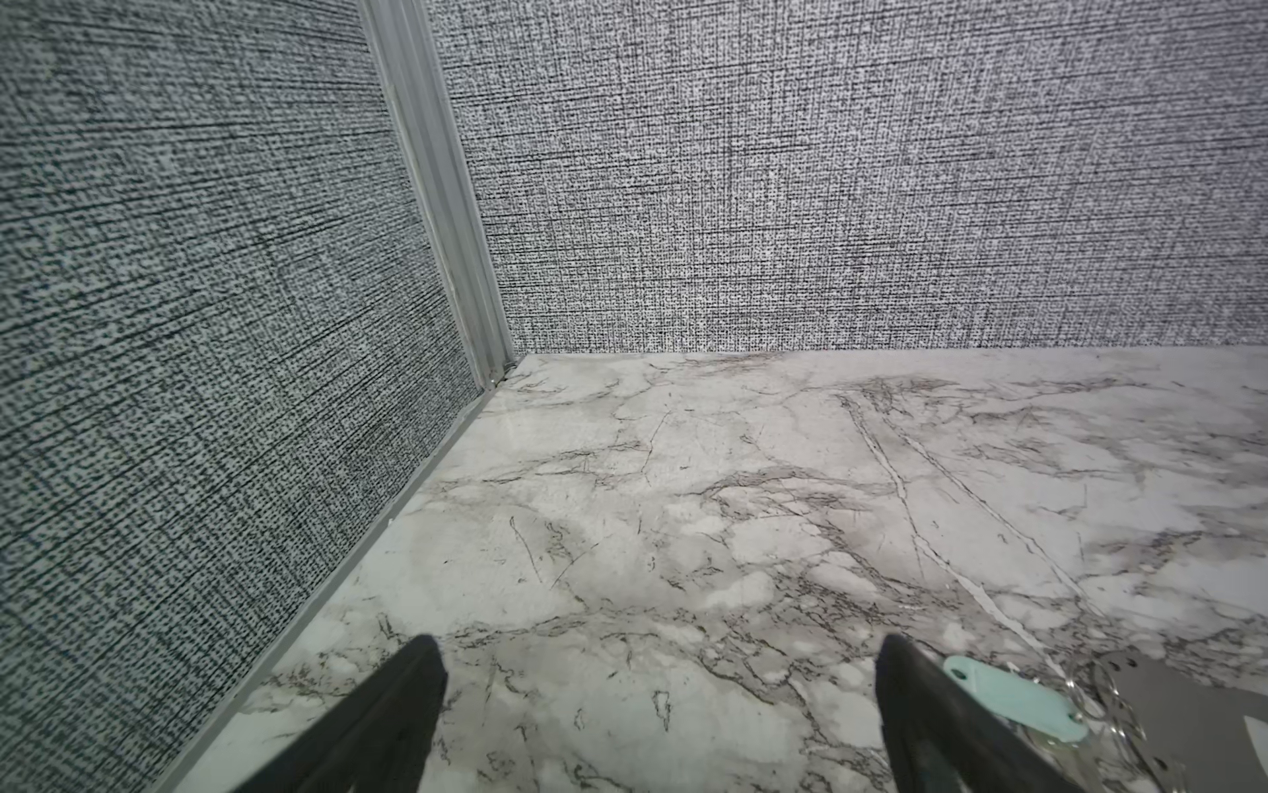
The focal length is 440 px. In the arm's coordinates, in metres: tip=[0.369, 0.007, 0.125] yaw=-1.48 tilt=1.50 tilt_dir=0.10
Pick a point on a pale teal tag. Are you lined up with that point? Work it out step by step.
Pale teal tag: at (1009, 698)
Going straight down, the gripper lands: below the picture
Error right in the picture ≈ 0.148 m
Error up in the picture ≈ 0.049 m
Picture right, in the arm's axes = (cos(yaw), sin(yaw)) = (cos(-1.48), sin(-1.48)) = (0.091, -0.996)
Picture up, in the arm's axes = (-sin(yaw), cos(yaw)) = (0.996, 0.091)
Move = error right · picture right + error up · picture up = 0.148 · (0.091, -0.996) + 0.049 · (0.996, 0.091) = (0.062, -0.143) m
Goal = tip + move = (0.369, 0.007) + (0.062, -0.143) = (0.431, -0.136) m
Length of the move = √(0.062² + (-0.143)²) = 0.156 m
Lined up (within 0.02 m)? 0.156 ≥ 0.02, so no
